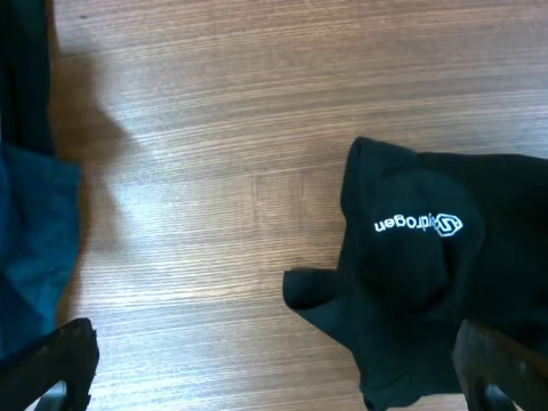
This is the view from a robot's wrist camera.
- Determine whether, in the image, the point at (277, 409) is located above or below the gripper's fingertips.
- below
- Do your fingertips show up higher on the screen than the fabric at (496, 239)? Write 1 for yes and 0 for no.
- 0
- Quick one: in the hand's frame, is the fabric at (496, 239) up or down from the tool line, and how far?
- down by 7.5 cm
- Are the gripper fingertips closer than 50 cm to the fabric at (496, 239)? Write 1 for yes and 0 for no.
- 1
